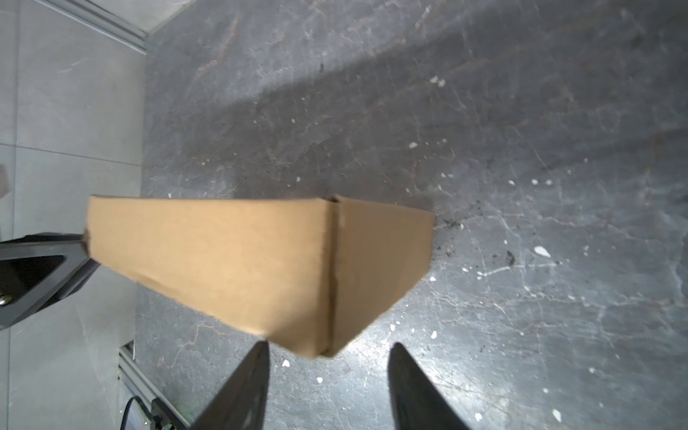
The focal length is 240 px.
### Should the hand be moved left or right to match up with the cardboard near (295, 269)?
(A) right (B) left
(B) left

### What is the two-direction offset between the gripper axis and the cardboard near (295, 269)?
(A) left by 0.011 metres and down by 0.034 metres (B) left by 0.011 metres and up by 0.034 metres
(B) left by 0.011 metres and up by 0.034 metres

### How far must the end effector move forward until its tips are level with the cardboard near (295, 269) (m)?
0.006 metres

